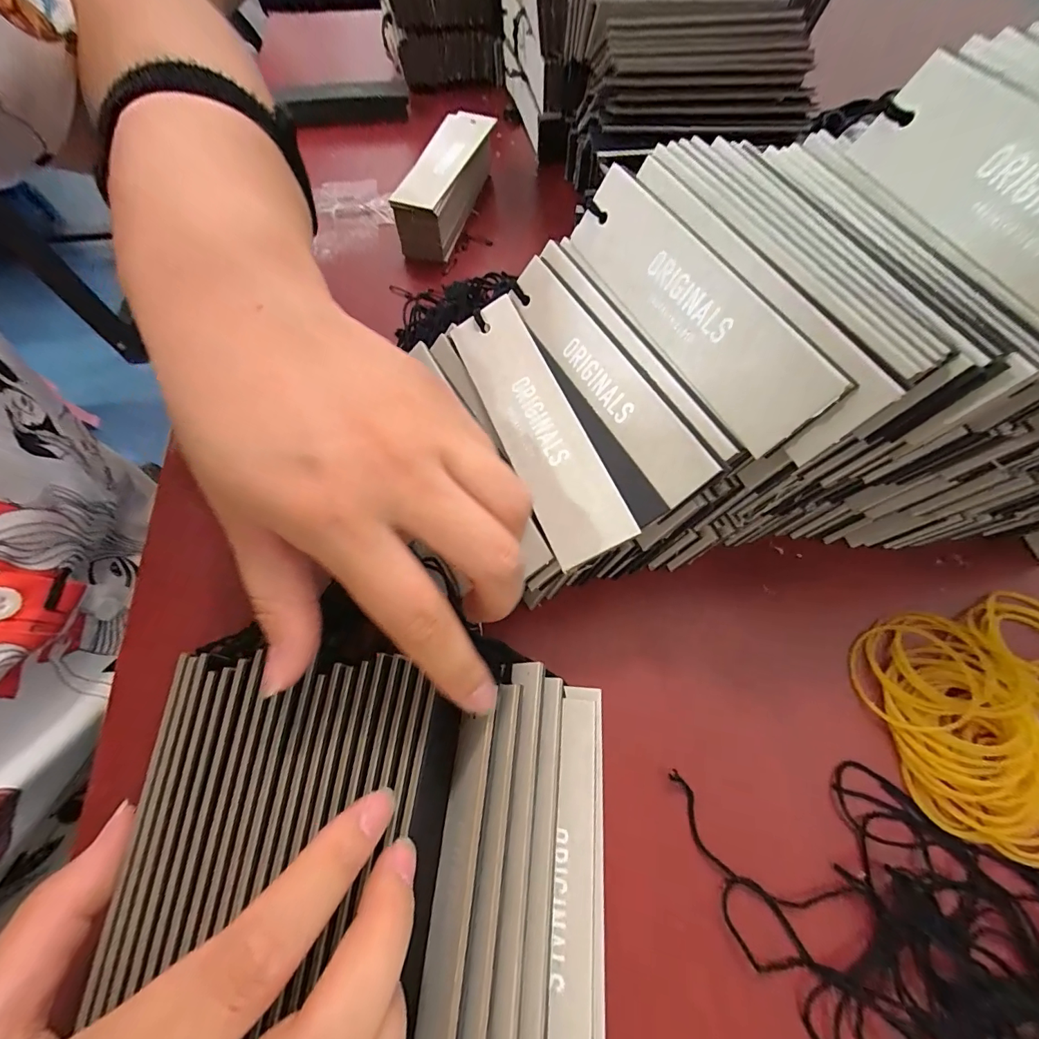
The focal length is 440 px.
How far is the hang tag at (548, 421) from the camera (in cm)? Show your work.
Endpoints: (472, 319), (605, 553)
Actual size ~ 11.1 cm
Size in pixels = sqrt((605 - 472)**2 + (553 - 319)**2) = 269 px
Depth = focal length * actual size / size in pixels = 440 * 11.1 / 269 = 18.2 cm
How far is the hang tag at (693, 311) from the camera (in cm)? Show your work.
Endpoints: (585, 214), (807, 424)
Actual size ~ 11.0 cm
Size in pixels = sqrt((807 - 585)**2 + (424 - 214)**2) = 306 px
Depth = focal length * actual size / size in pixels = 440 * 11.0 / 306 = 15.8 cm
